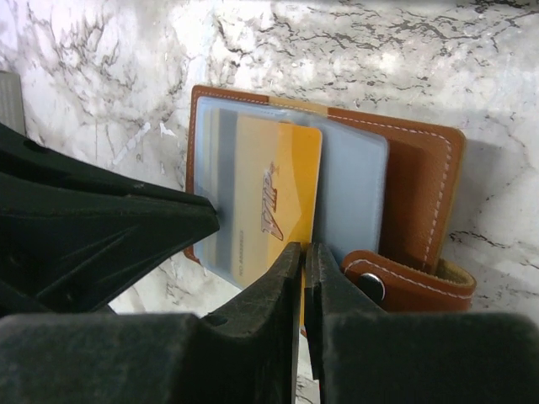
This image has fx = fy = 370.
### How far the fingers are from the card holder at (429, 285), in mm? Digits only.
57

